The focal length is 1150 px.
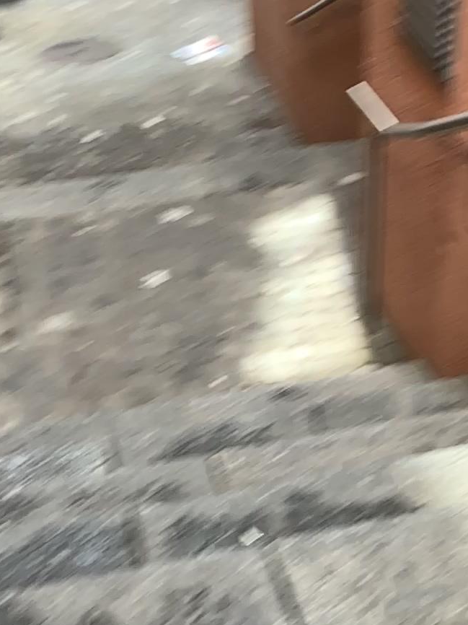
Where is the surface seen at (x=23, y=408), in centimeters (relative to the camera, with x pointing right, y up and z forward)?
(-71, -33, 389)

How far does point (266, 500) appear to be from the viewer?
2.57 metres

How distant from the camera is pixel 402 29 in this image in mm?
3370

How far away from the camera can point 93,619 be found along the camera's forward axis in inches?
81.2

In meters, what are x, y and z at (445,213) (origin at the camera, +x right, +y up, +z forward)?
(0.64, 0.30, 3.49)

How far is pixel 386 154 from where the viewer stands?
3.58 metres

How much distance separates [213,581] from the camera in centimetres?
213

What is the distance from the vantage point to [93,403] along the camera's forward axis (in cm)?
390

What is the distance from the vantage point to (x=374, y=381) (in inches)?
145

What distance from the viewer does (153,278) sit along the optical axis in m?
4.71

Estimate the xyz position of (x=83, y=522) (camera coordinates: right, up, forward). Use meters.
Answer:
(-0.34, -0.47, 2.57)

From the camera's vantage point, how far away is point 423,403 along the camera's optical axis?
10.8ft
